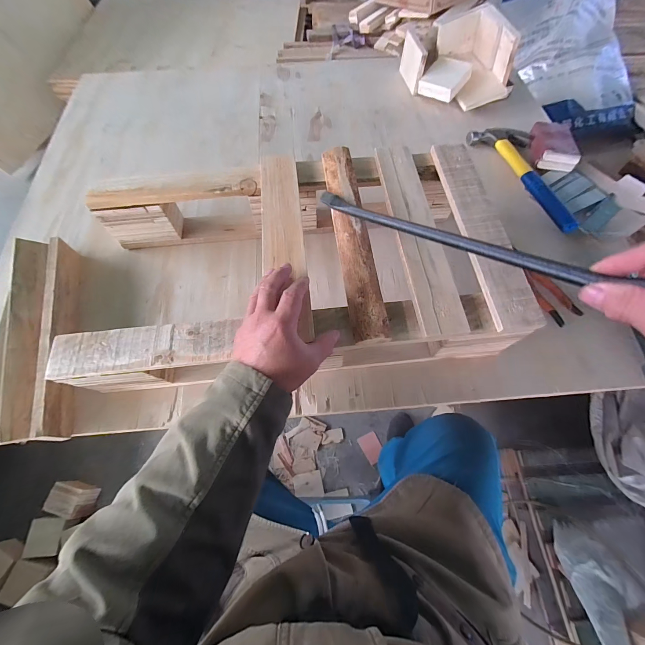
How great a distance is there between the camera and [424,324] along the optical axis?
0.398 metres

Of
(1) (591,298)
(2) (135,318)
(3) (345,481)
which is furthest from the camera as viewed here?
(3) (345,481)

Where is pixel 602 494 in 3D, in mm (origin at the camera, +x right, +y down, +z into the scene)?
(803, 492, 876)

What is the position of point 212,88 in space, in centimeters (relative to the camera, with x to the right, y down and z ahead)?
(-31.8, -67.5, 85.8)

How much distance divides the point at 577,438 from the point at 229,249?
4.011 feet

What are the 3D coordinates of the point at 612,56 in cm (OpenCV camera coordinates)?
(100.9, -92.3, 103.9)

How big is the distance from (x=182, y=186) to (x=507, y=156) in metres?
0.694

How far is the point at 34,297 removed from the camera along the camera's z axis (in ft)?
1.722

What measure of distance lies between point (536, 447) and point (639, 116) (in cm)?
119.7

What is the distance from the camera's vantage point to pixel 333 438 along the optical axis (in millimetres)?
1060

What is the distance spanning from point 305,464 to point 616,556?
0.872 m

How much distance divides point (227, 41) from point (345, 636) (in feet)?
8.778

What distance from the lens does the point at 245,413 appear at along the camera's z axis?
0.308m

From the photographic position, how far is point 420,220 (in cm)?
46.8

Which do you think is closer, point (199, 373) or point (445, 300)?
point (445, 300)

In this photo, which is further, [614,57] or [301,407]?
[614,57]

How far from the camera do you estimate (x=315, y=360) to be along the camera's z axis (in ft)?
1.190

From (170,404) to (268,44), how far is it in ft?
7.247

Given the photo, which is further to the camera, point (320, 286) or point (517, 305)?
point (320, 286)

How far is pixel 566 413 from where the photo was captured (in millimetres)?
1036

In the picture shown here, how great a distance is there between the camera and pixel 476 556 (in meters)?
0.411

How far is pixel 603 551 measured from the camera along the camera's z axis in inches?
32.17

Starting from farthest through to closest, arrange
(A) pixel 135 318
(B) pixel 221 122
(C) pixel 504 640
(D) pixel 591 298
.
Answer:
(B) pixel 221 122, (A) pixel 135 318, (C) pixel 504 640, (D) pixel 591 298
